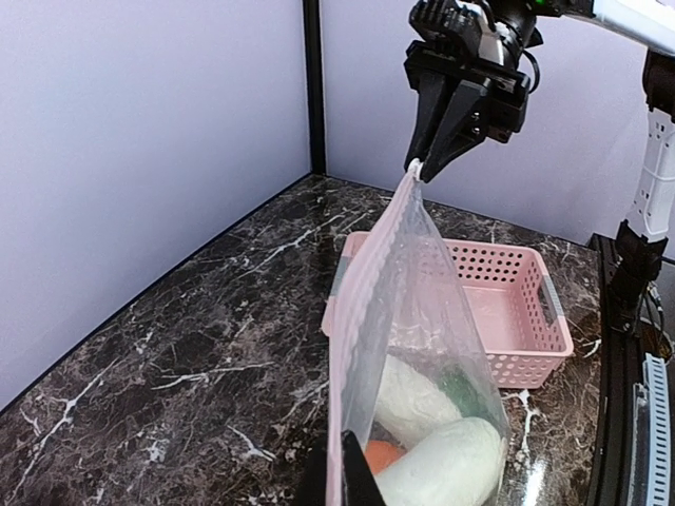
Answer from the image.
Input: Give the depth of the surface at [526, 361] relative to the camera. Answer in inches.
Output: approx. 13.8in
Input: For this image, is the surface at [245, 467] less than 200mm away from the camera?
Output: no
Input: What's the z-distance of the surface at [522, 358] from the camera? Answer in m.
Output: approx. 0.352m
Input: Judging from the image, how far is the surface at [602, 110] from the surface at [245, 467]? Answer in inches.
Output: approx. 33.1in
